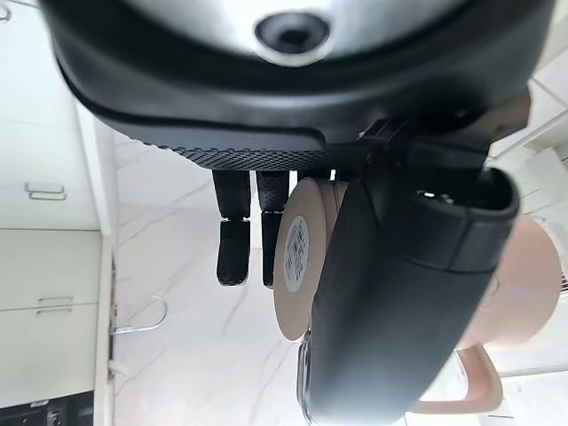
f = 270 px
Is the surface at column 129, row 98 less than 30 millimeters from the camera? Nope
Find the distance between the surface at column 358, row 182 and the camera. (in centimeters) 6.5 centimeters
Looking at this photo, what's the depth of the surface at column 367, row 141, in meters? 0.061 meters
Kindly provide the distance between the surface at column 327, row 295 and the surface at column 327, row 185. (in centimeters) 4.1 centimeters
